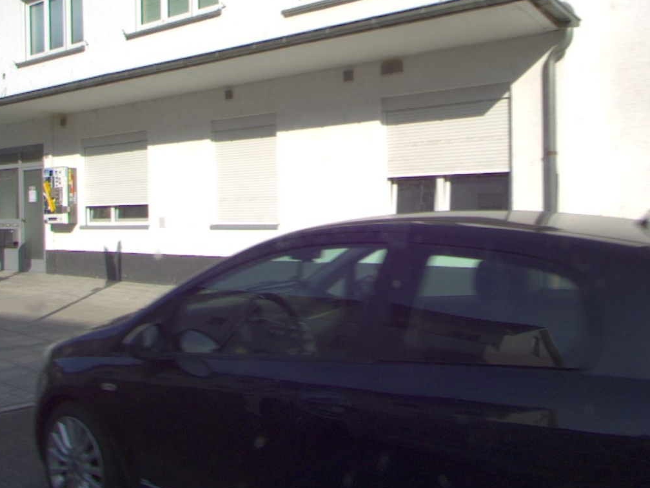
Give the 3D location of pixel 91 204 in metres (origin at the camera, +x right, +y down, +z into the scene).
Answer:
(-4.38, -0.72, 12.12)

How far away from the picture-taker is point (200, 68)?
28.4ft

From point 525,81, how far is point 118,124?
7.43 meters

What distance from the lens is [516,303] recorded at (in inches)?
126

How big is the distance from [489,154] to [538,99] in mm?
845

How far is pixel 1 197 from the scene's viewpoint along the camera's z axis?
1383cm

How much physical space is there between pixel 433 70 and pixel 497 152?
51.0 inches

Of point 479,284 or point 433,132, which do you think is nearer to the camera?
point 479,284

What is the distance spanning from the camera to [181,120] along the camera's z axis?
1049 cm

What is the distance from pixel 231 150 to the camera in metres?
9.92

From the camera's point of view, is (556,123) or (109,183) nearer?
(556,123)

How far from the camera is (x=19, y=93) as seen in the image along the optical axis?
428 inches

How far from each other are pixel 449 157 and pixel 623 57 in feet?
7.35

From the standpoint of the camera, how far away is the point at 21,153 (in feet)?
43.8

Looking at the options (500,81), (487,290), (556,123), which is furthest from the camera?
(500,81)

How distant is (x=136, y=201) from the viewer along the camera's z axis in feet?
37.2

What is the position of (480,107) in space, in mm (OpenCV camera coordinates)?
(1875, -1575, 7461)

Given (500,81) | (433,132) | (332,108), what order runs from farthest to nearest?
(332,108) → (433,132) → (500,81)

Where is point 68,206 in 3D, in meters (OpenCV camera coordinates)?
(-4.78, -0.67, 12.06)

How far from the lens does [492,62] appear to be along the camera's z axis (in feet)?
23.8

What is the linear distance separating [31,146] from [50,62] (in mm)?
1695

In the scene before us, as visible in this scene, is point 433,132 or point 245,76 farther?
point 245,76

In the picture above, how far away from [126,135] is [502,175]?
6.92m
